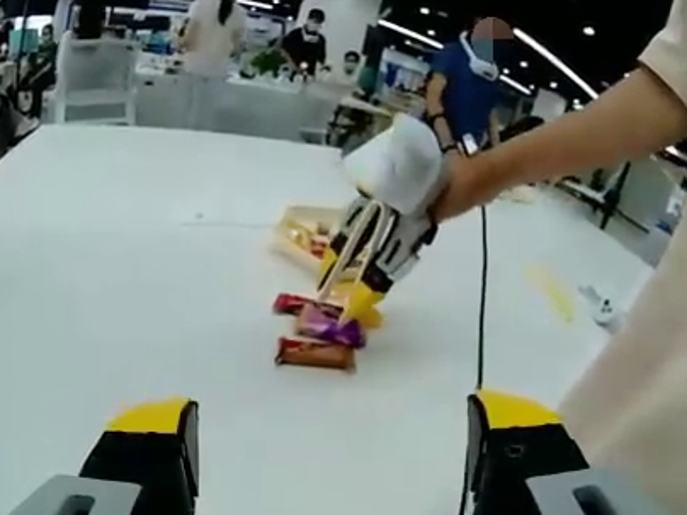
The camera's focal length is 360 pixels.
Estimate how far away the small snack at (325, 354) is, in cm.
38.4
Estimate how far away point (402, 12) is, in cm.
505.6
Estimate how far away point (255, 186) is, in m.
0.770
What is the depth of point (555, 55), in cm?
426.2
